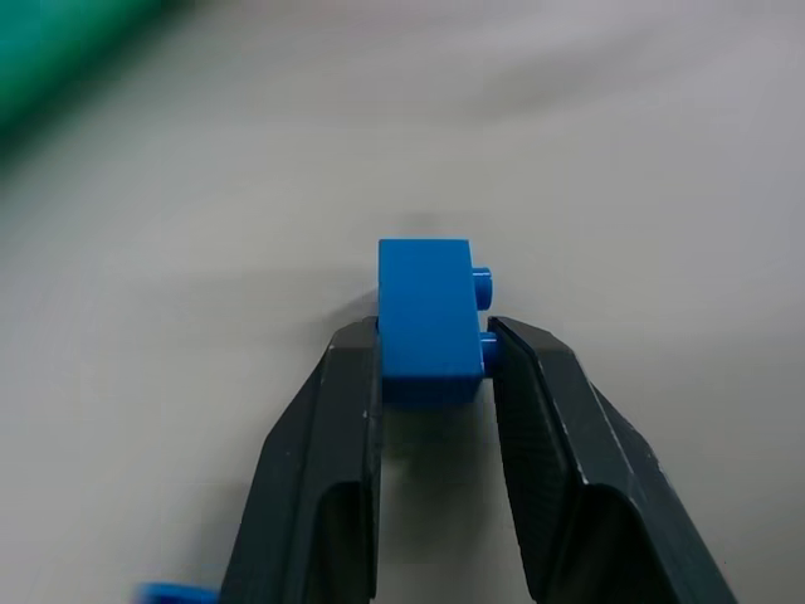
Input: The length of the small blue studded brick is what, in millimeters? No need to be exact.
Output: 34
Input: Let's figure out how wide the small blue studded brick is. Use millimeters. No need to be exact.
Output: 19
